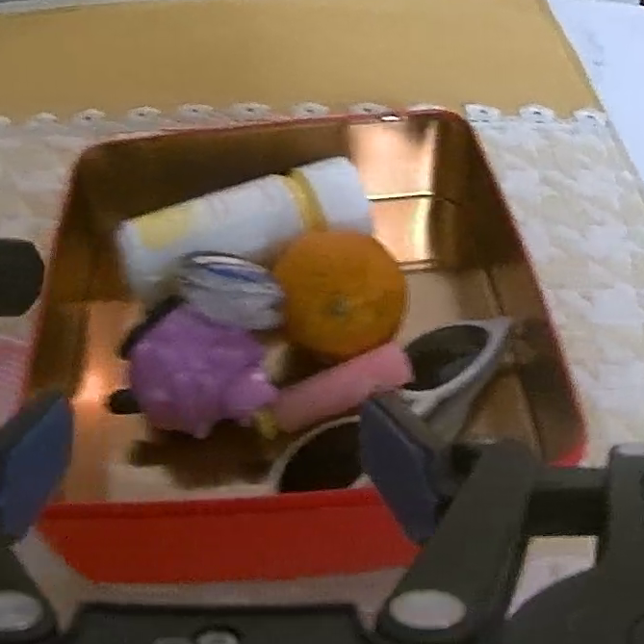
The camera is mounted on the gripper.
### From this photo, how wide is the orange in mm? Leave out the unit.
46

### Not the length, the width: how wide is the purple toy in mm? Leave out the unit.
49

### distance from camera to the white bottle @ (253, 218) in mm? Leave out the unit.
293

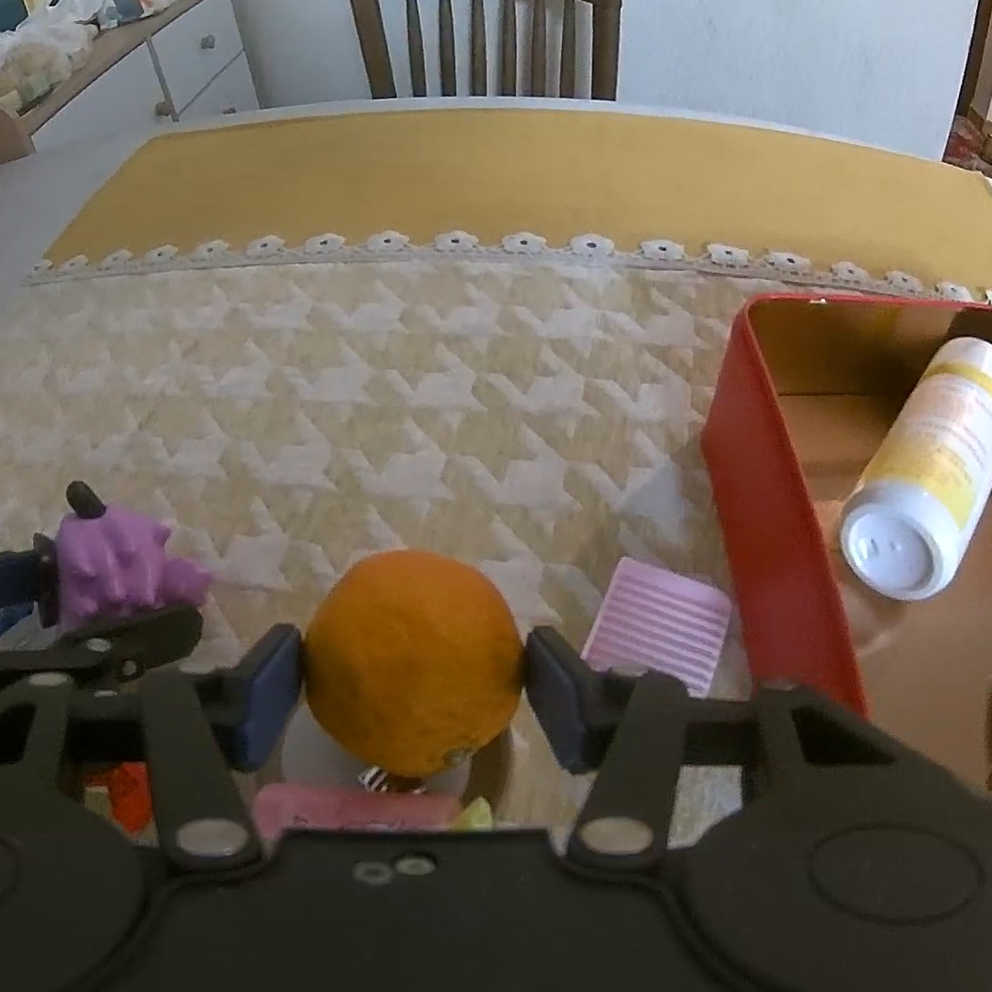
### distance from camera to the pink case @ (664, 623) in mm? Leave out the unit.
202

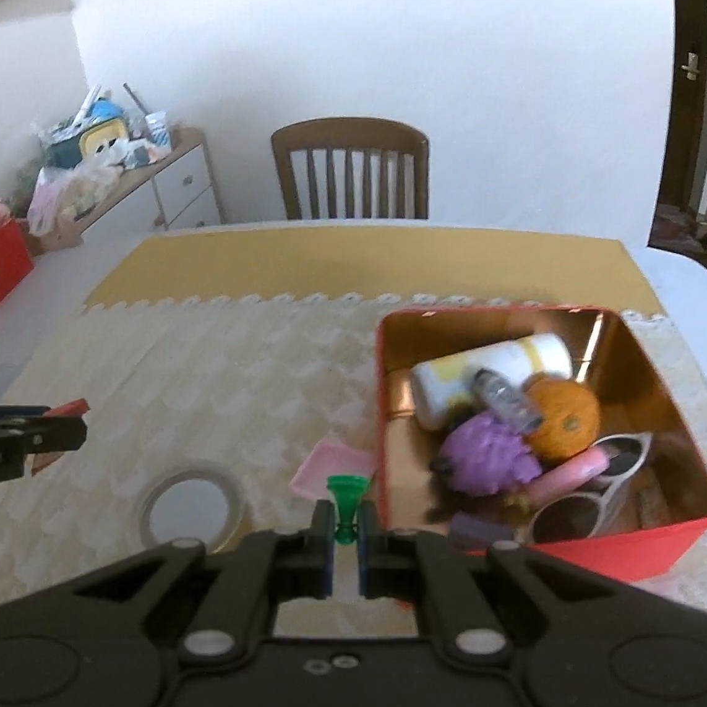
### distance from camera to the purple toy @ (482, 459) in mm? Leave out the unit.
237

